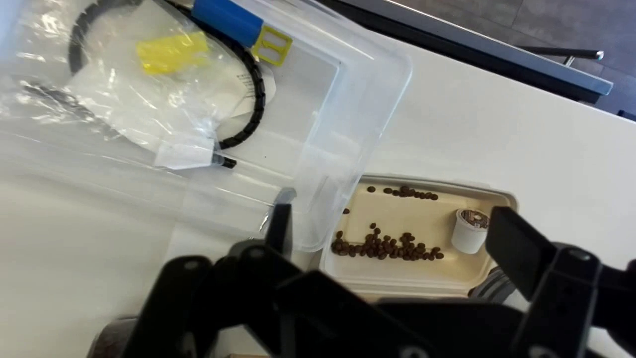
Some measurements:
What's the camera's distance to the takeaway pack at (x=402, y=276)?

Looks like 52.3 cm.

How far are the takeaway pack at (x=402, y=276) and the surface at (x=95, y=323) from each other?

Around 41.3 cm.

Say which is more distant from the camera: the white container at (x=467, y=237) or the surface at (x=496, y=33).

Farther: the surface at (x=496, y=33)

